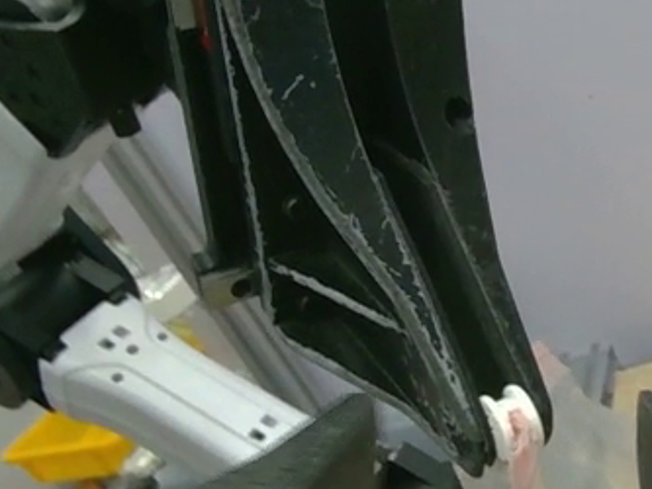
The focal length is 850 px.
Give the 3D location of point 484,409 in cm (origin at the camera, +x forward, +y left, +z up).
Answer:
(18.7, -3.5, -3.7)

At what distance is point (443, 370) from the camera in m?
0.189

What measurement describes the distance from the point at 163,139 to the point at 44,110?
1.433ft

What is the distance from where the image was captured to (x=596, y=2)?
0.574 meters

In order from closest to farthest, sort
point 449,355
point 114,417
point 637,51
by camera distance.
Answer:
point 449,355 < point 114,417 < point 637,51

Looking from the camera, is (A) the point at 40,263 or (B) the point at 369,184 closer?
(B) the point at 369,184

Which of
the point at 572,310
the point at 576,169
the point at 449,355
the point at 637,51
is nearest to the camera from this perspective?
the point at 449,355

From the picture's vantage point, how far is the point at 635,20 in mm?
568

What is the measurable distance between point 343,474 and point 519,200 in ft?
1.936

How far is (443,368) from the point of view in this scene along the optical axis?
7.45 inches

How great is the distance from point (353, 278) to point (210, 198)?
1.83 inches

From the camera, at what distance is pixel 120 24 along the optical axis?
0.321 metres

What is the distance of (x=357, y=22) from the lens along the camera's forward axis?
20.8 cm

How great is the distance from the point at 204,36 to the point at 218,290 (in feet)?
0.231

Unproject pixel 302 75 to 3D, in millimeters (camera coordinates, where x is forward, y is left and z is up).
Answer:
(198, 5, 39)

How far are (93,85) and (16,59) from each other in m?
0.038

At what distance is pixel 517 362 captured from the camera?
0.190 m

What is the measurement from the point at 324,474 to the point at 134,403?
1.375ft

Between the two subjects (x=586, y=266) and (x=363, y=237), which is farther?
(x=586, y=266)

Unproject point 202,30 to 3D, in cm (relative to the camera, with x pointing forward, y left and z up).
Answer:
(21.1, 2.8, 5.1)

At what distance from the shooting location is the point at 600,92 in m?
0.606

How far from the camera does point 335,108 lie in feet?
0.655

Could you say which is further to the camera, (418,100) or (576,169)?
(576,169)
